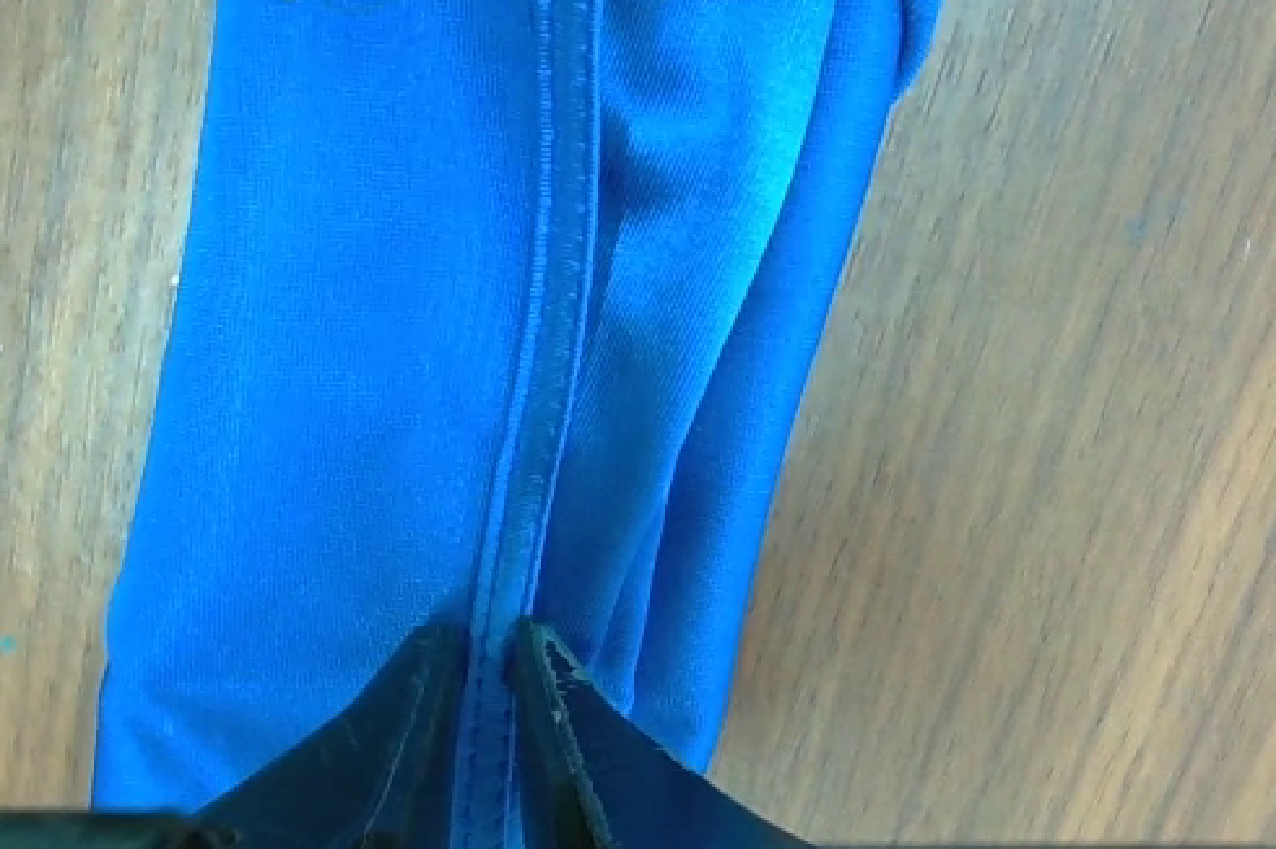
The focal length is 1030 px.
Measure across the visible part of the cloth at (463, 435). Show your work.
Real size ≈ 8.4 cm
Opposite edges: (168, 358), (764, 515)
Size in the image = √((764 − 168)² + (515 − 358)²) = 616 px
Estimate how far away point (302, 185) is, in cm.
13.0
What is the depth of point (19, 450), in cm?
15.3
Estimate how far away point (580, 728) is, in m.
0.100
